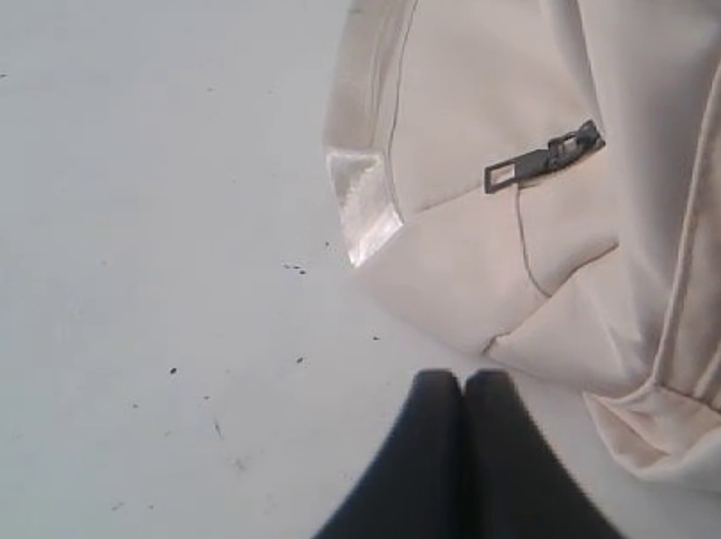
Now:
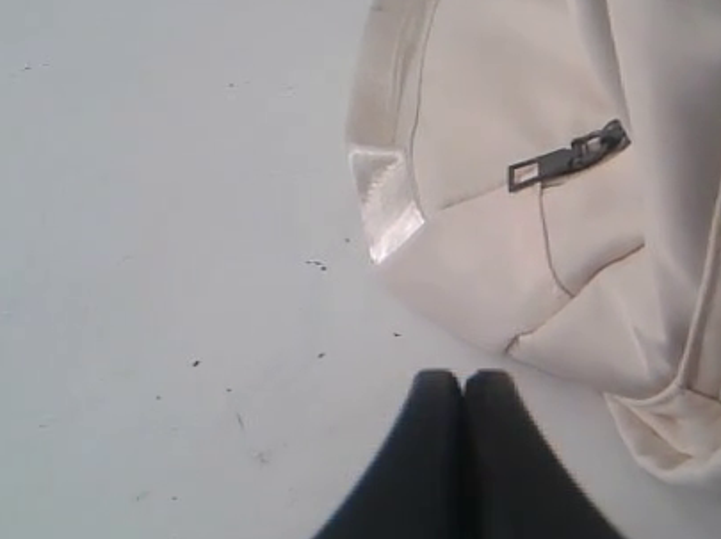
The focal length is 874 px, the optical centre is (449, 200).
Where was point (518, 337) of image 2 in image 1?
[496, 338]
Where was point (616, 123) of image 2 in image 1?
[591, 124]
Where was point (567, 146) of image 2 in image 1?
[543, 147]
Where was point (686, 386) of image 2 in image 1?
[660, 384]
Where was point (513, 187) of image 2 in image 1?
[490, 188]
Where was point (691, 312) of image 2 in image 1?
[664, 310]
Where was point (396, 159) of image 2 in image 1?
[374, 161]
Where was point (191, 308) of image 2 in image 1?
[168, 313]
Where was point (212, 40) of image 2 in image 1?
[190, 43]
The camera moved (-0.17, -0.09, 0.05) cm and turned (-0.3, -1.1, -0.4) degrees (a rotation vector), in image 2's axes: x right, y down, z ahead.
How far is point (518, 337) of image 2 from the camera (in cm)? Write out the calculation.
Same point in image 1: (496, 338)
Lens distortion: small
With the camera's turn undone = (496, 338) rotated by (0.3, 1.1, 0.4) degrees = (512, 334)
Parallax in x = 512 - 518 = -6 px, too small to triangulate
Depth: about 25.3 cm
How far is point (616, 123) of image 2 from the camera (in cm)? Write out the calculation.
Same point in image 1: (591, 124)
Lens distortion: small
With the camera's turn undone = (591, 124) rotated by (0.3, 1.1, 0.4) degrees = (609, 120)
Parallax in x = 609 - 616 = -7 px, too small to triangulate
Depth: about 25.2 cm
